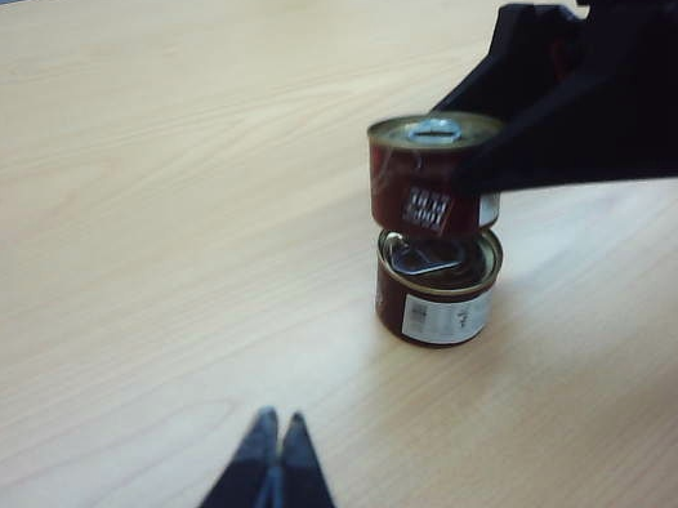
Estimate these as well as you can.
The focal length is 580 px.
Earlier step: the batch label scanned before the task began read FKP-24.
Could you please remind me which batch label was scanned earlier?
Batch label FKP-24
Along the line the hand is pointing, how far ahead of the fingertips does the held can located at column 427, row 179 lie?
5.2 inches
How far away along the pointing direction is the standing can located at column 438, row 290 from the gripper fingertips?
5.0 inches
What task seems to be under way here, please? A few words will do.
Stacking one can on another
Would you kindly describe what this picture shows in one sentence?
A black gripper holds a small dark red can just above or on top of another similar can on a light wooden table, with the tips of a second dark gripper visible at the bottom edge.
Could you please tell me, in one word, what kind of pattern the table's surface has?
Woodgrain
